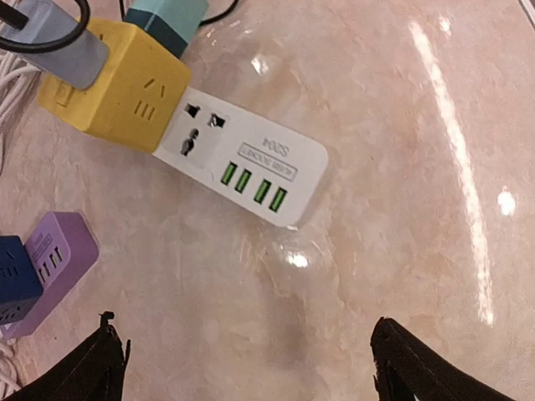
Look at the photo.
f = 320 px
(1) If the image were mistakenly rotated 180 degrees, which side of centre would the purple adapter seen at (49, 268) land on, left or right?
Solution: Right.
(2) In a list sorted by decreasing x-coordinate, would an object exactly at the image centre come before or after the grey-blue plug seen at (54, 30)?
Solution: Before.
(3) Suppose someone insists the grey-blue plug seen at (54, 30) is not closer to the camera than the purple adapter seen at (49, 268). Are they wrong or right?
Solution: Wrong.
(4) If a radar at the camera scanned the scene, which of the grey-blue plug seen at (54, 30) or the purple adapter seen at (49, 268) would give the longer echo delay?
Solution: The purple adapter.
